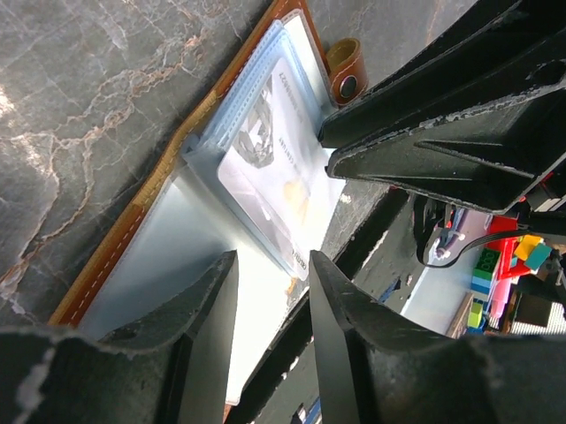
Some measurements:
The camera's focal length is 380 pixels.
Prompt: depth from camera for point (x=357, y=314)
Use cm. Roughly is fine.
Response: about 9 centimetres

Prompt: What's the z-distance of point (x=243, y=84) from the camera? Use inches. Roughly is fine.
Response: about 5 inches

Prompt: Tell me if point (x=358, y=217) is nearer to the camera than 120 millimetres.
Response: nope

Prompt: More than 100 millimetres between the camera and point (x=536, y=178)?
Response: yep

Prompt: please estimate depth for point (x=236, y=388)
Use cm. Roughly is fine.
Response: about 17 centimetres

